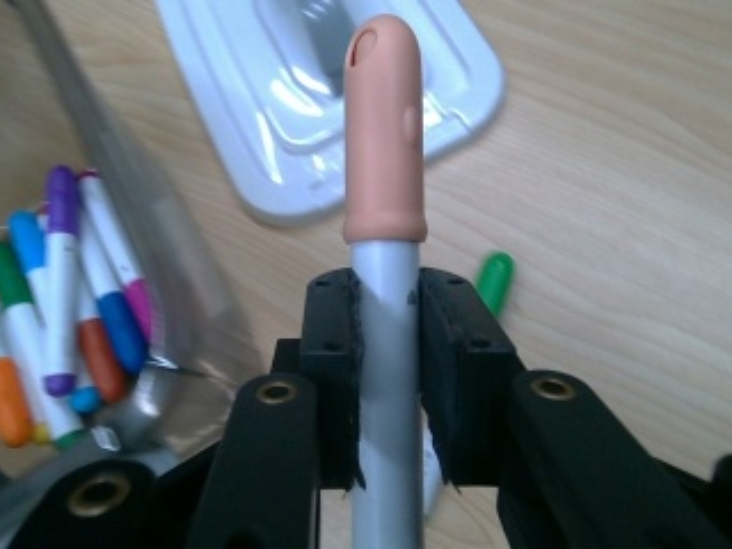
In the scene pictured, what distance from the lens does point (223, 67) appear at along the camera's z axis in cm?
31.7

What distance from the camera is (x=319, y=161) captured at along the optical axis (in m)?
0.287

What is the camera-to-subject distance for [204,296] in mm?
262

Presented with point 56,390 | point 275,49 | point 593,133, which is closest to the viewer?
point 56,390

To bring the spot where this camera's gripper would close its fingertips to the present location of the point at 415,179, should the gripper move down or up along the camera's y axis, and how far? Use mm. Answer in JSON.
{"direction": "up", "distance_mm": 25}

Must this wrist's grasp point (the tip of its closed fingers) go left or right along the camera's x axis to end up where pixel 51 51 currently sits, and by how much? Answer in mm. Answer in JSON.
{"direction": "left", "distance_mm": 121}

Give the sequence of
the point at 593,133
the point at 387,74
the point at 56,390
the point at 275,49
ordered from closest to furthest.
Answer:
1. the point at 387,74
2. the point at 56,390
3. the point at 593,133
4. the point at 275,49

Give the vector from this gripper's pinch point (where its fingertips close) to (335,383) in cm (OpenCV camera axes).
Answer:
(-0.9, 1.0, -3.9)

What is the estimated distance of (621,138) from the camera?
272 millimetres

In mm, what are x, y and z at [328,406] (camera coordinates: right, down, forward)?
(-6, 20, 74)

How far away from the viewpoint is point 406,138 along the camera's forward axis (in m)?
0.095

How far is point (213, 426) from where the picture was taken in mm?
255

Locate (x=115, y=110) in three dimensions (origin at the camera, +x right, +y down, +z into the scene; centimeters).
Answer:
(-17.3, -11.3, 33.3)

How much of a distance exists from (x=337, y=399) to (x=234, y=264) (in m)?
0.223

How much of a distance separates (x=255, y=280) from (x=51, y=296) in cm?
10.7

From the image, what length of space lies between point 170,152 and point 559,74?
24.1cm

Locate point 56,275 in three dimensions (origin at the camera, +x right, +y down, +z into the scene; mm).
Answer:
(-167, 1, 260)

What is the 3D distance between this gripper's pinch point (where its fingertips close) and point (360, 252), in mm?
20

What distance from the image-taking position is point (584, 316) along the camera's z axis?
0.246 m

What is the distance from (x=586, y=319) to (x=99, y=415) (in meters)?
0.255

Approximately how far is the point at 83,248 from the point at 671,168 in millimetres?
323

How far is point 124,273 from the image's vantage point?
10.54 inches

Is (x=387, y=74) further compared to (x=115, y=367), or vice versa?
(x=115, y=367)

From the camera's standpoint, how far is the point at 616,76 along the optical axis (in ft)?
0.929

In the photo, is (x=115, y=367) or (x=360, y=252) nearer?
(x=360, y=252)

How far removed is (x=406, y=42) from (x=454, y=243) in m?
0.178

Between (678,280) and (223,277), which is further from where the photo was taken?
(223,277)
